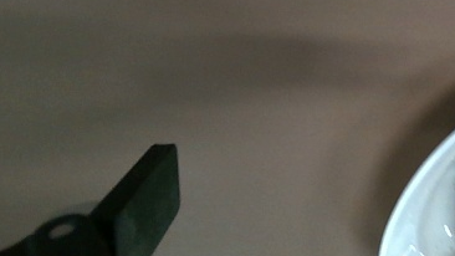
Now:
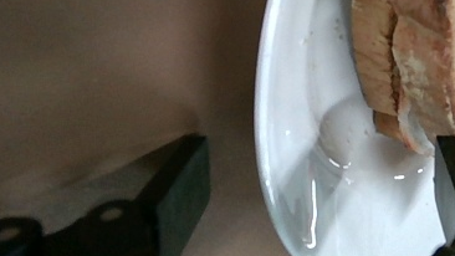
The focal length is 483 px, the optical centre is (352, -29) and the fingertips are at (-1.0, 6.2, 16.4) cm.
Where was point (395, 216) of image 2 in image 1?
out of view
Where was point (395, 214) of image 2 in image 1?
out of view
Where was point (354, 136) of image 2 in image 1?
[442, 246]
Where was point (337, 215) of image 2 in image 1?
out of view
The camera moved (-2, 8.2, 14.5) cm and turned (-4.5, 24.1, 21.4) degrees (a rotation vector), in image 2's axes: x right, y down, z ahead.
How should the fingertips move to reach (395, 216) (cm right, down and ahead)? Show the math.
Same point in image 1: out of view, so can't triangulate
Depth ~ 21.7 cm
Right of the camera = (x - centre x) * depth / focal length = (395 - 352) * 21.7 / 483 = 1.9 cm
Down from the camera = (y - centre y) * depth / focal length = (216 - (-29)) * 21.7 / 483 = 11.0 cm
Offset = (right, down, depth) - fingertips = (1.9, 11.0, 21.7) - (-1.0, 6.2, 16.4) = (2.9, 4.8, 5.3) cm
Would closing now pinch that exact spot? no
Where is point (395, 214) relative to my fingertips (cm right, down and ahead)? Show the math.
Same point in image 1: out of view, so can't triangulate
Depth ~ 21.7 cm
Right of the camera = (x - centre x) * depth / focal length = (395 - 352) * 21.7 / 483 = 1.9 cm
Down from the camera = (y - centre y) * depth / focal length = (214 - (-29)) * 21.7 / 483 = 10.9 cm
Offset = (right, down, depth) - fingertips = (1.9, 10.9, 21.7) - (-1.0, 6.2, 16.4) = (2.9, 4.7, 5.3) cm
Would closing now pinch that exact spot? no
